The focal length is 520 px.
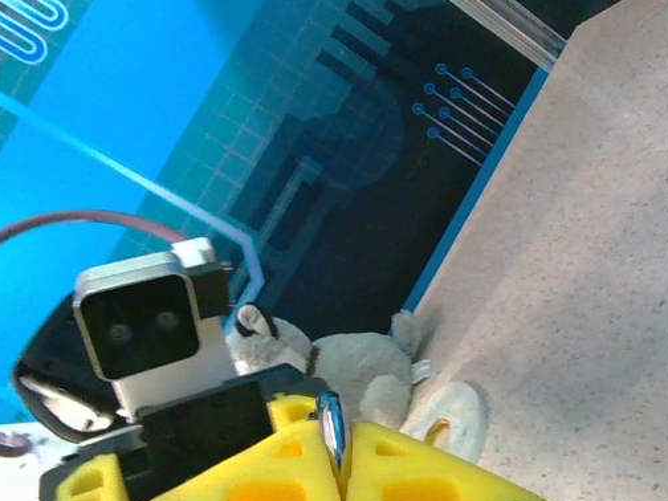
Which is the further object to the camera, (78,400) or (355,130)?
(355,130)

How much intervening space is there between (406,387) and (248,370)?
0.594 ft

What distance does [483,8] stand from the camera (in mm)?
793

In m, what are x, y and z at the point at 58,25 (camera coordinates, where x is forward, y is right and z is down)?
(0.705, -0.374, -0.305)

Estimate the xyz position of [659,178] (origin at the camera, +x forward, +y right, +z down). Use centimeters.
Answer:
(42.3, 26.8, -6.0)

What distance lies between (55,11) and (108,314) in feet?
2.23

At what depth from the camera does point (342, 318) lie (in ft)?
2.61

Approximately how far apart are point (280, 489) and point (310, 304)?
715mm

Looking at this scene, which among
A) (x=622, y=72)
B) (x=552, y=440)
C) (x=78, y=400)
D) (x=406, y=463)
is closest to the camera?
(x=406, y=463)

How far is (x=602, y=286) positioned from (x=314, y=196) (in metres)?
0.45

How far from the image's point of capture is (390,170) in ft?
2.62

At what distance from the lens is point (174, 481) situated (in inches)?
8.23

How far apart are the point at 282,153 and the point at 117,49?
0.27 metres

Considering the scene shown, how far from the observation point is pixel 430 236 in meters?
0.82

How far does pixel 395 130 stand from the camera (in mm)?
798

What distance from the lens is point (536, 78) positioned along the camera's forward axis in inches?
32.63

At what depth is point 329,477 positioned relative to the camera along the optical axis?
0.230ft

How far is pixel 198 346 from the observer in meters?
0.21

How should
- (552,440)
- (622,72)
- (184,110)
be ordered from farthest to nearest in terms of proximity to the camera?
1. (184,110)
2. (622,72)
3. (552,440)

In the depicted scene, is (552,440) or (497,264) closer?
(552,440)

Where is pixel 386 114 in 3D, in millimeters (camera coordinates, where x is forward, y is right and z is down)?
(795, 80, -207)

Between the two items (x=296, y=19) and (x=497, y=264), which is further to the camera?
(x=296, y=19)

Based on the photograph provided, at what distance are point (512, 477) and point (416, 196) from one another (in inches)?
19.40
